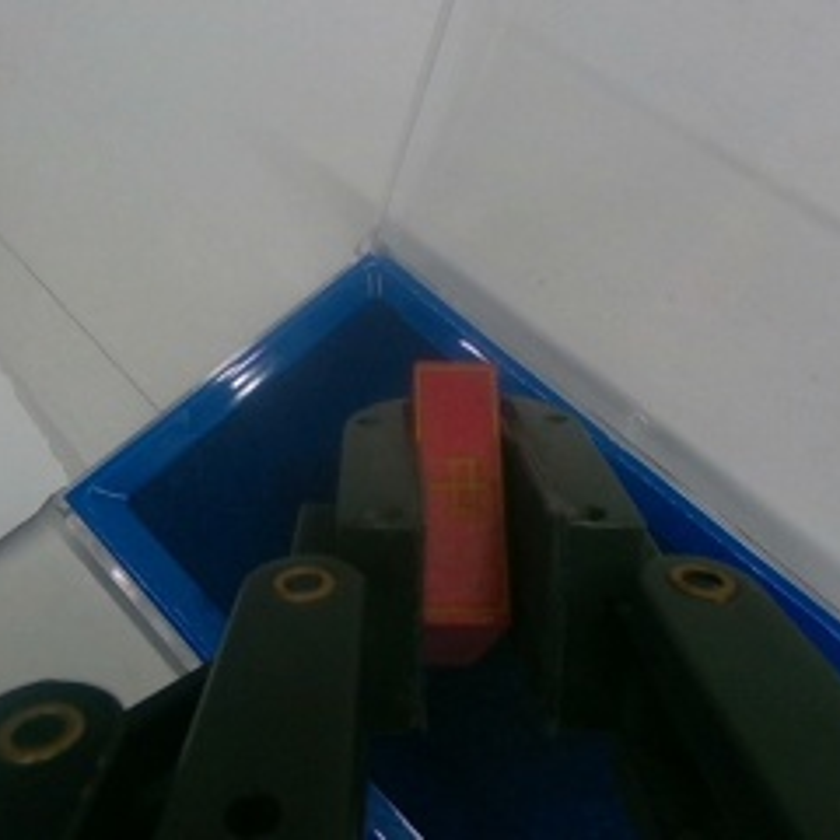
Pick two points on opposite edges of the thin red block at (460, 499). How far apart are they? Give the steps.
Actual size: about 3.9 cm
Edge pixels: (453, 360), (469, 661)
Apparent size = sqrt((469 - 453)^2 + (661 - 360)^2) = 301 px
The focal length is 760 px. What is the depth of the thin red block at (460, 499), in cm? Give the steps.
Distance = focal length * actual size / apparent size = 760 * 3.9 / 301 = 9.8 cm
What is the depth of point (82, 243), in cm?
19.0
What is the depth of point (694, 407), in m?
0.17
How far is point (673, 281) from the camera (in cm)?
18.2
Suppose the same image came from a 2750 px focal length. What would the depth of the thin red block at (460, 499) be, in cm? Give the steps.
Distance = focal length * actual size / apparent size = 2750 * 3.9 / 301 = 35.6 cm
